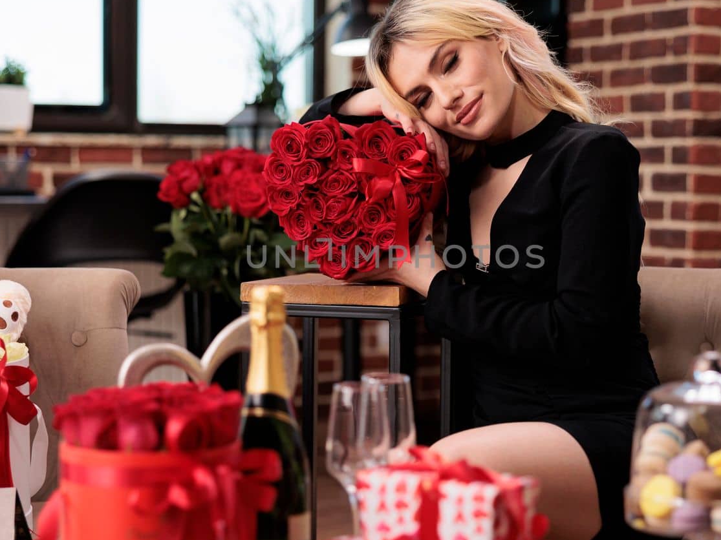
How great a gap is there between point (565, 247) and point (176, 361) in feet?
2.29

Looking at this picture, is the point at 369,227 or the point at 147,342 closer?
the point at 369,227

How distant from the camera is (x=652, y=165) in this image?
3250 millimetres

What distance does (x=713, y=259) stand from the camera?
318 cm

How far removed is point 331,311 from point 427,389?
2.78m

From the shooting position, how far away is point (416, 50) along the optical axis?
1.57 meters

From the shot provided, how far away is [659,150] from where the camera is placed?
322cm

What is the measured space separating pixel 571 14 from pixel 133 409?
9.77ft

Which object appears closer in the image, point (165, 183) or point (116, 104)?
point (165, 183)

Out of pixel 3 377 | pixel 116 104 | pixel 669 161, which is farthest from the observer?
pixel 116 104

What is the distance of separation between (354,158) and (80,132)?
2.57 metres

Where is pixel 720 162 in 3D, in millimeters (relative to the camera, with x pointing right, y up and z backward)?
(1012, 302, -3156)

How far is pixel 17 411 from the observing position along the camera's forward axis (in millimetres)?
1237

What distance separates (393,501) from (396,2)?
991 mm

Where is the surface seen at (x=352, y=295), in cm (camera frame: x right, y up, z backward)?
(-1, -3, -156)

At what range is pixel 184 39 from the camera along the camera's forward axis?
4.06 m

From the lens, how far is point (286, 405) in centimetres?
90

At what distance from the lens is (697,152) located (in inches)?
123

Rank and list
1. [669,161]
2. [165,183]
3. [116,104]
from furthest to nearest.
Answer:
[116,104] > [669,161] > [165,183]

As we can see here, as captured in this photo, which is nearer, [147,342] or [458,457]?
[458,457]

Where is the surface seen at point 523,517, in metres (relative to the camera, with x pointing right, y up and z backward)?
(0.11, -0.17, -0.78)

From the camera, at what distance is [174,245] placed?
2.61 m

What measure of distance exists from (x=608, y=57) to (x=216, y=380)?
160 cm
